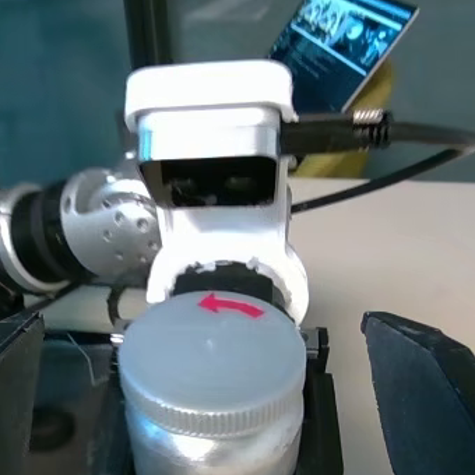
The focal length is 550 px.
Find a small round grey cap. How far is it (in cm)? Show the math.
Location: (210, 362)
Edge pixels: (119, 364), (305, 364)
Size in the image = 305 - 119 = 186 px
Physical size ≈ 4.9 cm
Depth = focal length × physical size / size in the image = 550 × 4.9 / 186 = 14.5 cm
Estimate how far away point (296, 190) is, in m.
0.683
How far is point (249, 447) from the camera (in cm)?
13.9
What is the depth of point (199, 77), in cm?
16.9
